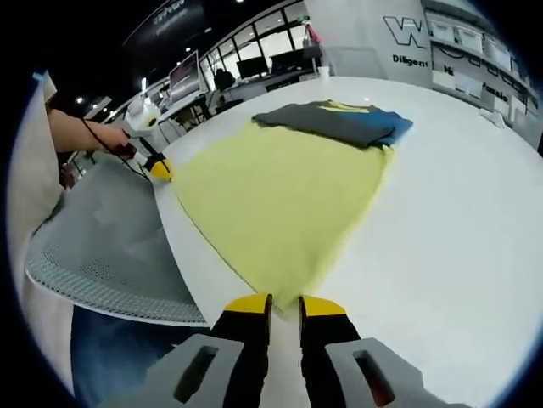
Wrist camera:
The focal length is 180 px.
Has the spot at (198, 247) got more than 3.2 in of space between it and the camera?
Yep.

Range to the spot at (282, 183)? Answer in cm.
21.2 cm.

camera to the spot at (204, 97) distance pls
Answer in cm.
68.1 cm.

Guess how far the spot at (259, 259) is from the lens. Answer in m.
0.149 m.

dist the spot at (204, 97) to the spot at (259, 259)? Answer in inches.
34.6 in.

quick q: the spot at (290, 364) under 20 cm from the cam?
Yep.

